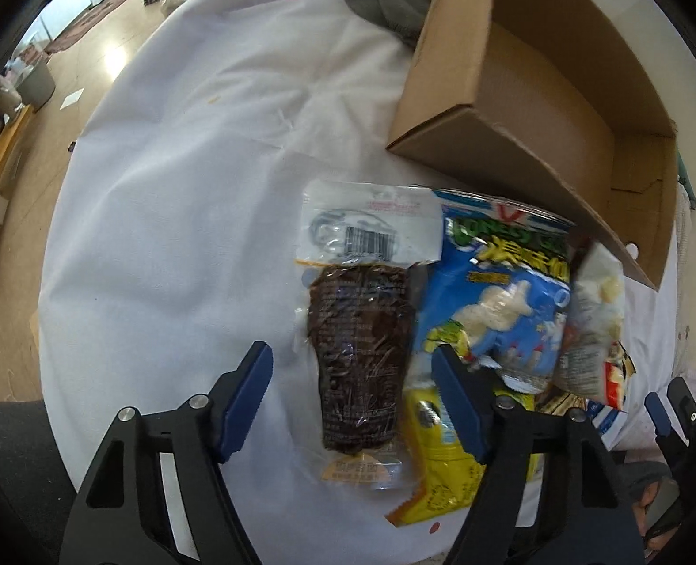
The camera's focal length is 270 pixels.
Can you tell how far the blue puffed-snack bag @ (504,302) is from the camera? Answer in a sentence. By my estimate, the blue puffed-snack bag @ (504,302) is 4.4in from the camera.
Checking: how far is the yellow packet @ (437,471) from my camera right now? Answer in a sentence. The depth at the yellow packet @ (437,471) is 3.8in.
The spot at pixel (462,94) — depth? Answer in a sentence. The camera is separated from the spot at pixel (462,94) by 2.6in.
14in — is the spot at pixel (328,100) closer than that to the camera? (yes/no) yes
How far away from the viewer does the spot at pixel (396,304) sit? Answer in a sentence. Seen from the camera, the spot at pixel (396,304) lies at a depth of 4.5in.
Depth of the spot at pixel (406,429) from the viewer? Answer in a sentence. The depth of the spot at pixel (406,429) is 4.6in.
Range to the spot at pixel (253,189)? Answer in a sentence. The spot at pixel (253,189) is at a depth of 5.1in.
